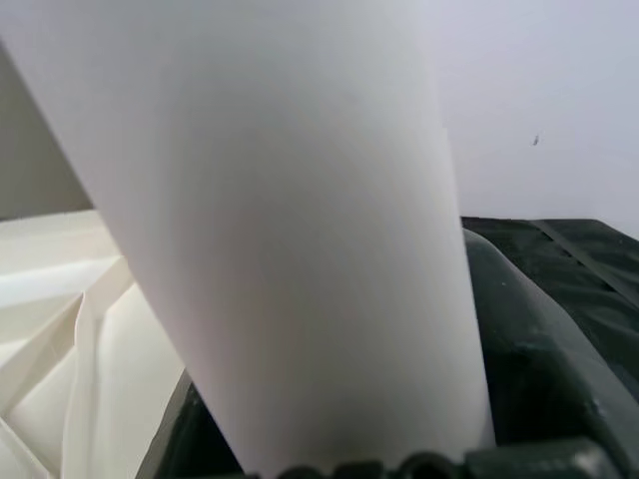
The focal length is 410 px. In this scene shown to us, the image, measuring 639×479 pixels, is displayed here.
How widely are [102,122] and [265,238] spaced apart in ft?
0.082

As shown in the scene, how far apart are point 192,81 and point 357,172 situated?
2.2 cm

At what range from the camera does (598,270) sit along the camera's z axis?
51.6cm

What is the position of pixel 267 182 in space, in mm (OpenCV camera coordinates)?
(-7, -7, 50)

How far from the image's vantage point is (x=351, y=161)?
50 millimetres

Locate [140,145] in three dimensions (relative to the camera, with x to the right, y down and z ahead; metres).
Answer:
(-0.023, -0.011, 0.051)

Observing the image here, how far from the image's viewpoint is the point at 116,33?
4.6 centimetres

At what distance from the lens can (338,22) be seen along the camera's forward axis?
0.149 feet

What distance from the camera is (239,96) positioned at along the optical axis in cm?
4.7

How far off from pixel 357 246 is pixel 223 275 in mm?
19

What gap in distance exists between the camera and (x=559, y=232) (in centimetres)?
53.1

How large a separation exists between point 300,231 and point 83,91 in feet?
0.103

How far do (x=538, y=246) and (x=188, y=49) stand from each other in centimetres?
56.5

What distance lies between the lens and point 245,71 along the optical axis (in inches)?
1.83

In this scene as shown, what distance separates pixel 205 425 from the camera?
65 mm

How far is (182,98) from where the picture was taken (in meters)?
0.048

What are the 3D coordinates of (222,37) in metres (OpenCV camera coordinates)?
(-0.011, -0.022, 0.045)
